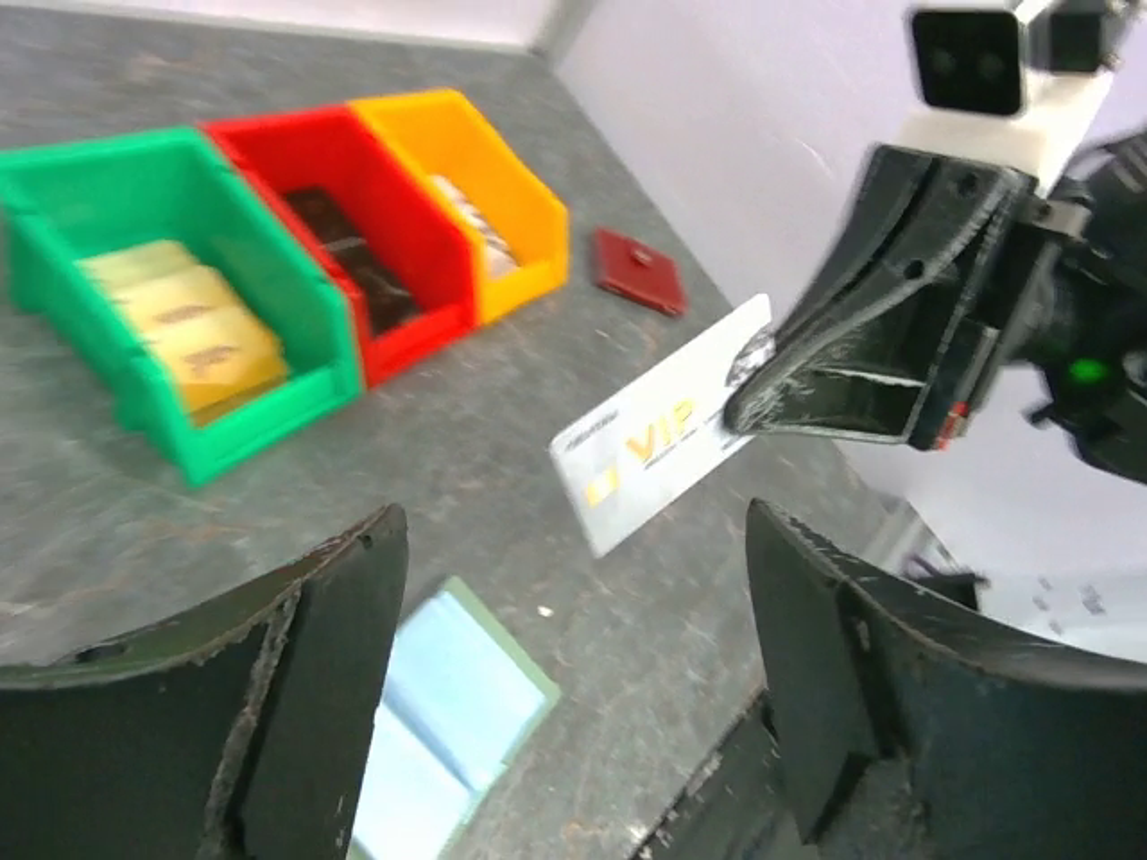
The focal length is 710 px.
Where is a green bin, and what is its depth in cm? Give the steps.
Position in the image: (85, 197)
Edges: (84, 358), (261, 203)
Apparent size = sqrt((261 - 84)^2 + (358 - 203)^2) = 235 px
True size: about 12.9 cm
Distance from the camera = focal length * true size / apparent size = 710 * 12.9 / 235 = 39.0 cm
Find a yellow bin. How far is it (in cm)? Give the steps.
Position in the image: (443, 138)
Edges: (419, 92), (538, 294)
Apparent size = sqrt((538 - 419)^2 + (294 - 92)^2) = 234 px
True size: about 18.5 cm
Distance from the camera = focal length * true size / apparent size = 710 * 18.5 / 234 = 56.1 cm
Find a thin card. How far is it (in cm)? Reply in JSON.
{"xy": [655, 438], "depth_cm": 22.1}
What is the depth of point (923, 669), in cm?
7.2
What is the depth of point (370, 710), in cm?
12.2
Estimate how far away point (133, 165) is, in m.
0.391
